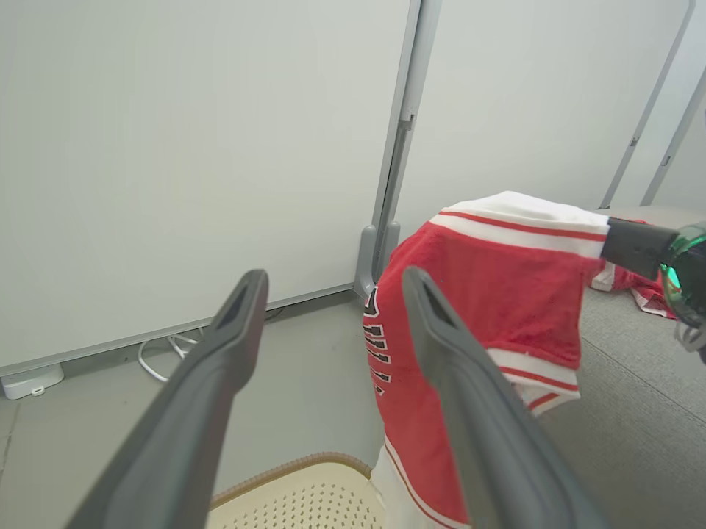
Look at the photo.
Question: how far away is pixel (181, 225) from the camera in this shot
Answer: 629 millimetres

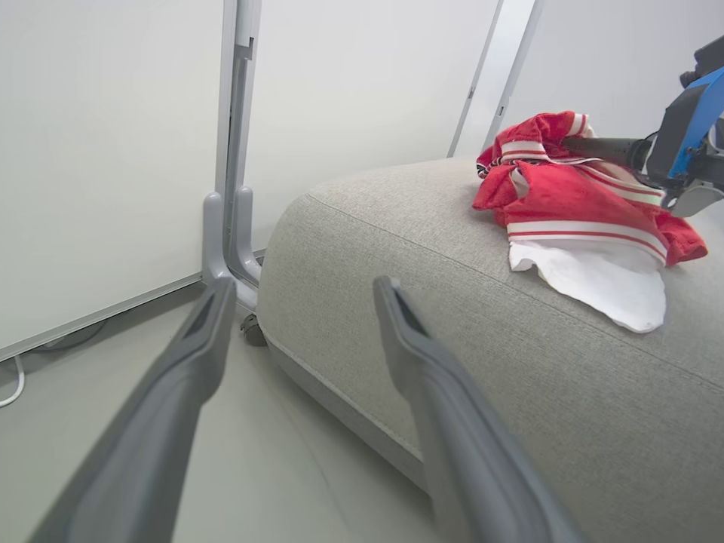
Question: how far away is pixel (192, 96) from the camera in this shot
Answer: 527 millimetres

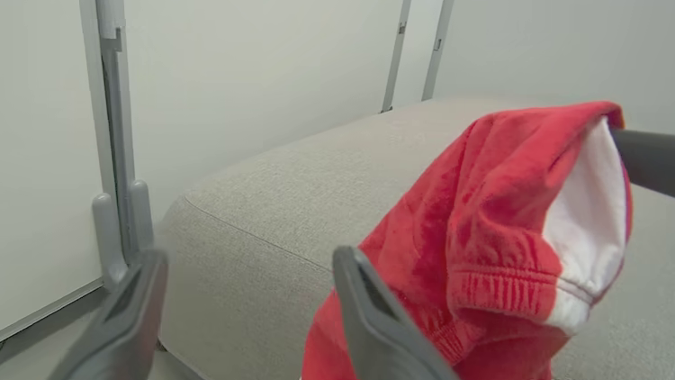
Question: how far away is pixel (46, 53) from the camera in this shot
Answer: 560 millimetres

